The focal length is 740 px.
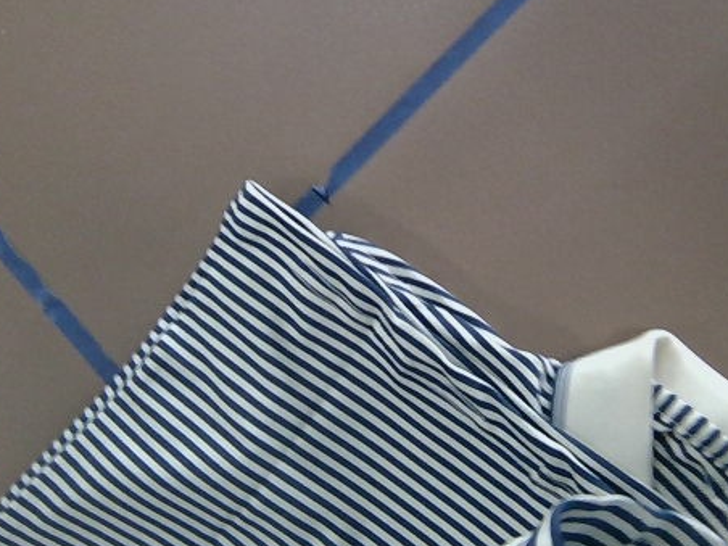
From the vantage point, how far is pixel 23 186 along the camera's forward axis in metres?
0.363

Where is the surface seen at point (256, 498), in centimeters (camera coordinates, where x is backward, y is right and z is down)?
(-32.2, -4.5, 9.6)

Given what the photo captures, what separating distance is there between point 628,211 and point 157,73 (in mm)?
223

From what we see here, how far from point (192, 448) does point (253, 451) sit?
0.026 m

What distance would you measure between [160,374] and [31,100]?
14.8cm

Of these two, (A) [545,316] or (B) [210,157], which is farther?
(B) [210,157]

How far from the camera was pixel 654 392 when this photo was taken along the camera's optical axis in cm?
28.5

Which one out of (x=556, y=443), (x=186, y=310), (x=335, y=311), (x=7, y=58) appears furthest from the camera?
(x=7, y=58)

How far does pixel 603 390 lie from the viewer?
0.289m

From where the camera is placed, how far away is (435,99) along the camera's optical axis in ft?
1.062

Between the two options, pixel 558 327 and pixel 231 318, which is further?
pixel 231 318

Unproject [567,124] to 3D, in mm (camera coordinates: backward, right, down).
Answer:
(-311, 87, -63)

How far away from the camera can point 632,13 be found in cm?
30.8

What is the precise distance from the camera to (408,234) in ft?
1.058

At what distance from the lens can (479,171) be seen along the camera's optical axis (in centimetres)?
31.8

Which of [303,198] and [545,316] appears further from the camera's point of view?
[303,198]

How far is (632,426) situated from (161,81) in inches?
10.11

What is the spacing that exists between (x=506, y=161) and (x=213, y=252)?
13.4 centimetres

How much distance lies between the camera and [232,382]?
1.067 ft

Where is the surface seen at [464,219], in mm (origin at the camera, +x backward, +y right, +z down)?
(-318, 43, -23)

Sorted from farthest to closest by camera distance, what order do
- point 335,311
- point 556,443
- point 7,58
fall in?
1. point 7,58
2. point 335,311
3. point 556,443

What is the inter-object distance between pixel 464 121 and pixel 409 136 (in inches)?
0.97

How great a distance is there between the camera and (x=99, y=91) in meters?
0.359
